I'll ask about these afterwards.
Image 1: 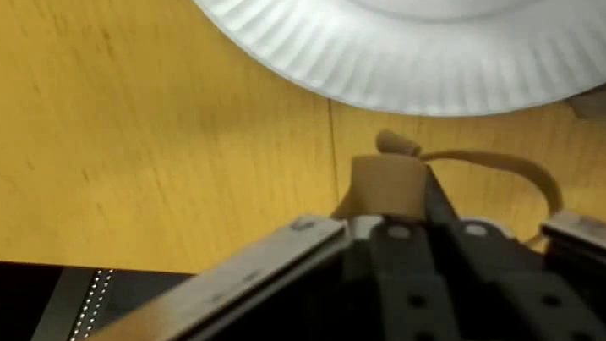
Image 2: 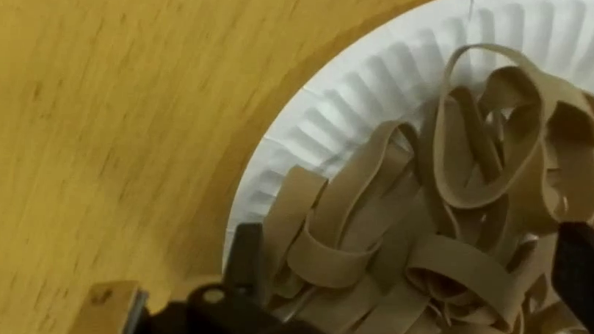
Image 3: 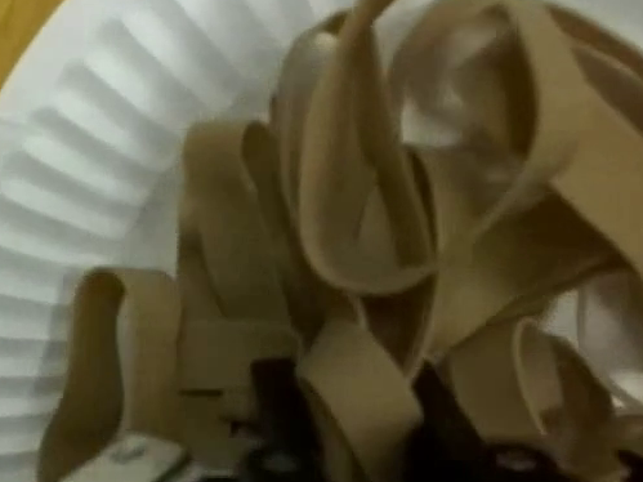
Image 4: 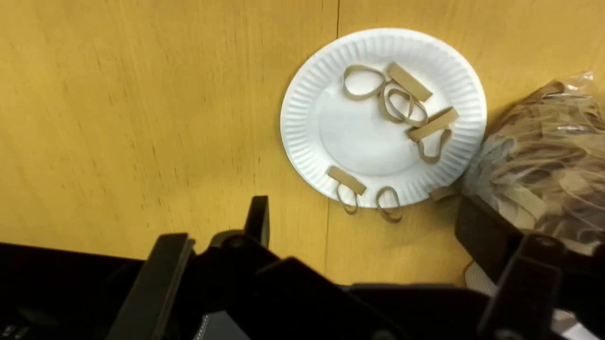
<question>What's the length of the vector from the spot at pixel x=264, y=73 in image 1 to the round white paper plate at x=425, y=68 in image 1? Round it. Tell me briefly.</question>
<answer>8 centimeters</answer>
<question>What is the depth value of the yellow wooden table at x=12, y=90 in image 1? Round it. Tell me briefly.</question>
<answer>About 33 centimeters.</answer>
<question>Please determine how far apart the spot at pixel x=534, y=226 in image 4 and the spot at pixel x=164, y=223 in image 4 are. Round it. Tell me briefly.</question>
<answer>Approximately 51 centimeters.</answer>
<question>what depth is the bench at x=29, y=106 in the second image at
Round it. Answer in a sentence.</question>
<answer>It's 22 centimeters away.</answer>
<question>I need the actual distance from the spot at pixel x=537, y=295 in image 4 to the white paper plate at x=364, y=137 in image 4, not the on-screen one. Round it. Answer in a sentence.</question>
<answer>I'd say 35 centimeters.</answer>
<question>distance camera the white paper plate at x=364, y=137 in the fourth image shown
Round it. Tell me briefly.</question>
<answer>Somewhere near 42 centimeters.</answer>
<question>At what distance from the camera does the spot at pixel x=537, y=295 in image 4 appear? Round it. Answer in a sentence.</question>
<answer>It's roughly 8 centimeters from the lens.</answer>
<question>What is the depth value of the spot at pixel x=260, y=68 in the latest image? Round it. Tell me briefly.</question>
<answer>Estimated at 40 centimeters.</answer>
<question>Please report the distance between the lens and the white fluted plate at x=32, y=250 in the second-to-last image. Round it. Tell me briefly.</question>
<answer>About 17 centimeters.</answer>
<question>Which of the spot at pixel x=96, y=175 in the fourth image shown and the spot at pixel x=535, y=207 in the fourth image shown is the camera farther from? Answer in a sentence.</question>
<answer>The farther one is the spot at pixel x=96, y=175 in the fourth image shown.</answer>
